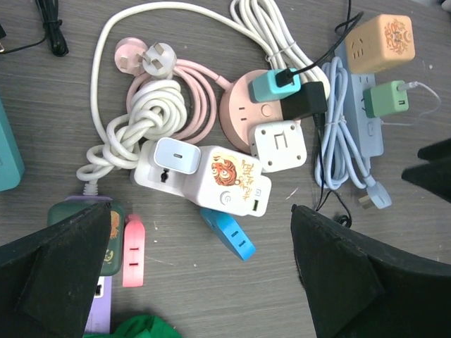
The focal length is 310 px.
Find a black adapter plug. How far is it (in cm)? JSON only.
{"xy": [305, 103], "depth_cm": 33.4}
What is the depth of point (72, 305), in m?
0.105
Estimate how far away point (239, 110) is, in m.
0.353
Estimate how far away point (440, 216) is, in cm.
51.0
